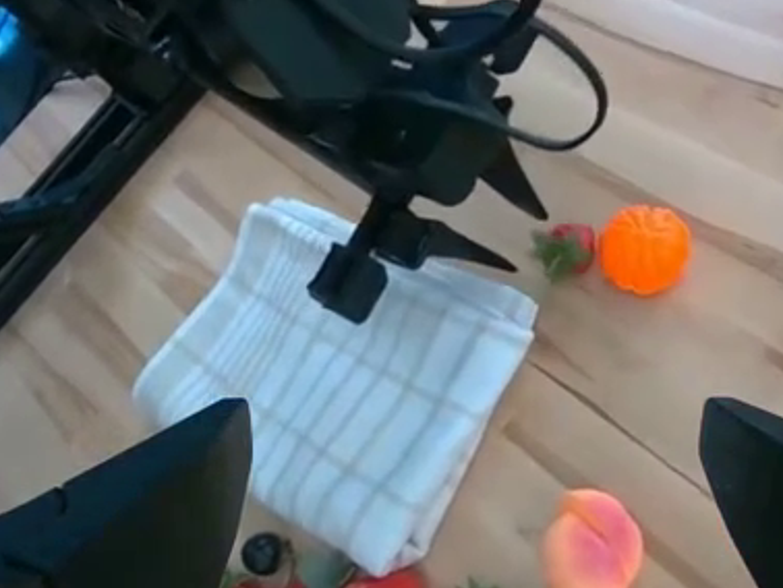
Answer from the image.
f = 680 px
Q: If the camera had to face the peach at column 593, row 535 squarely, which way would it rotate, left or right?
A: right
Q: With pixel x growing to the right, is the gripper's x-coordinate smaller or larger than the peach's in the camera image?
A: smaller
